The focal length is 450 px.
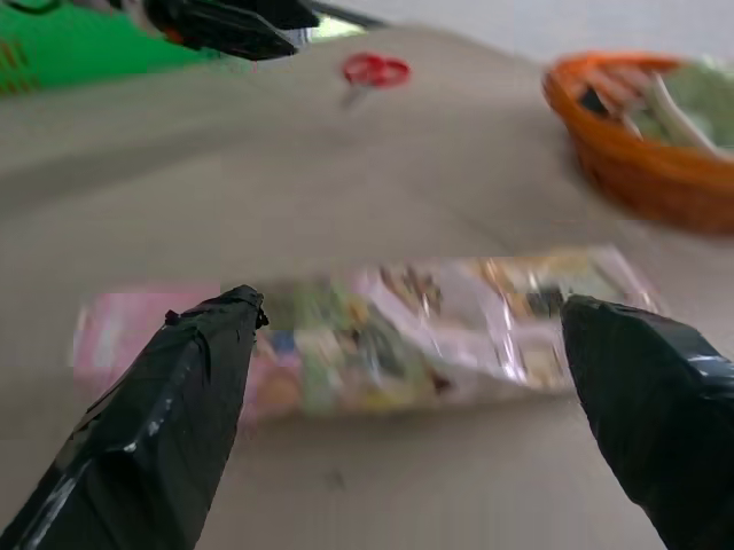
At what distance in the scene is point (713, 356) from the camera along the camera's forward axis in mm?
65

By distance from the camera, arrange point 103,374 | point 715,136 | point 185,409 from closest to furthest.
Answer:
point 185,409 → point 103,374 → point 715,136

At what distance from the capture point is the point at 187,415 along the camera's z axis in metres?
0.06

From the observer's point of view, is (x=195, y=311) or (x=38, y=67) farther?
(x=38, y=67)

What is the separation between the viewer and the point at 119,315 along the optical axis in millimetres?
188

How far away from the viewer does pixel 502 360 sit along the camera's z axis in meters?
0.19

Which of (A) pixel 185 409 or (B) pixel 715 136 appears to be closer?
(A) pixel 185 409

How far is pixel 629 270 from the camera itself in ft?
0.71

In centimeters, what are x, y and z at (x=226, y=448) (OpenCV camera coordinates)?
(-2.5, 3.1, 8.2)

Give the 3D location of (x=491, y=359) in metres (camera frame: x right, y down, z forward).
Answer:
(0.054, 0.035, 0.190)

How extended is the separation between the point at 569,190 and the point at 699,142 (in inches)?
3.67

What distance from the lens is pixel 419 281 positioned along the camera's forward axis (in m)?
0.21

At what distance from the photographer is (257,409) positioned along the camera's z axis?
18.1cm

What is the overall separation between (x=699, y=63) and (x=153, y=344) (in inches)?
18.62

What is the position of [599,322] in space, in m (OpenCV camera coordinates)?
(0.044, 0.009, 0.084)

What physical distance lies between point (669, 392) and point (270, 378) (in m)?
0.14

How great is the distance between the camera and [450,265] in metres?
0.22

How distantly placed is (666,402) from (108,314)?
0.20 metres

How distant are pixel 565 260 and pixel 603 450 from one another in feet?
0.52

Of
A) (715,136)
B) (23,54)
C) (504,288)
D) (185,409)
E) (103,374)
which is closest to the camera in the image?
(185,409)

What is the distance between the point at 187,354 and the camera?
67 mm

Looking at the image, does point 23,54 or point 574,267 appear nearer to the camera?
point 574,267

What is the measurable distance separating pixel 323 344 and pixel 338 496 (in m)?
0.06
